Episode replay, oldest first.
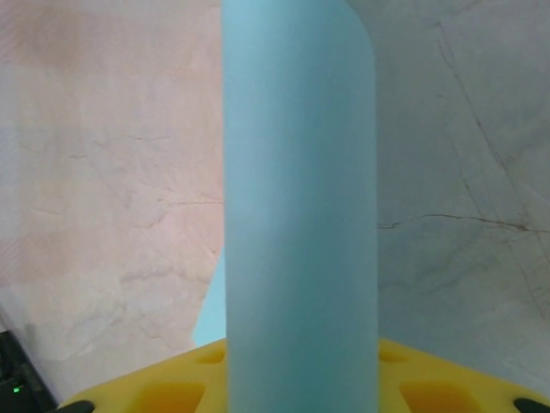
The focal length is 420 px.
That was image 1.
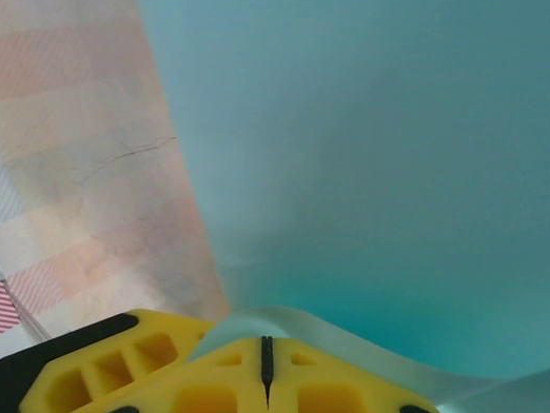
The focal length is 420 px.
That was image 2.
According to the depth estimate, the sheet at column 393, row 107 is three inches from the camera.
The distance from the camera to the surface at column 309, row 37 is three inches.
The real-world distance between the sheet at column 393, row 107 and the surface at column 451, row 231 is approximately one inch.
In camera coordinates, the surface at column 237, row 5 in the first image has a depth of two inches.
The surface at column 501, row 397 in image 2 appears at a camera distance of three inches.
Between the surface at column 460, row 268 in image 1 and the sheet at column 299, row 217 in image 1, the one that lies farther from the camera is the surface at column 460, row 268 in image 1.
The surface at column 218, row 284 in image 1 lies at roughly eight inches from the camera.
